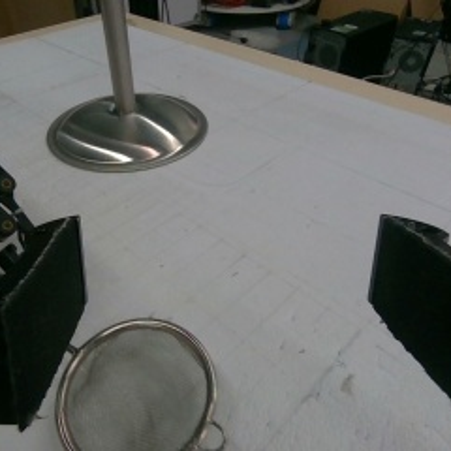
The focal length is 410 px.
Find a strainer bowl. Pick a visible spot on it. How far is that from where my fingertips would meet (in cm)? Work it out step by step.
Where the fingertips would meet: pixel (217, 256), depth ≈ 11.2 cm
Strainer bowl: pixel (134, 389), depth ≈ 19.0 cm
Ahead = object depth - fingertip depth = 19.0 - 11.2 = 7.8 cm
Right of the fingertips ≈ -3.2 cm
Down from the fingertips ≈ 6.8 cm
Total distance = √(ahead² + right² + down²) = √(7.8² + (-3.2)² + 6.8²) = 10.8 cm
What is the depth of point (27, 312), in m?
0.073
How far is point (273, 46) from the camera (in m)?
2.558
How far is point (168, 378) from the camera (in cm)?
19.4
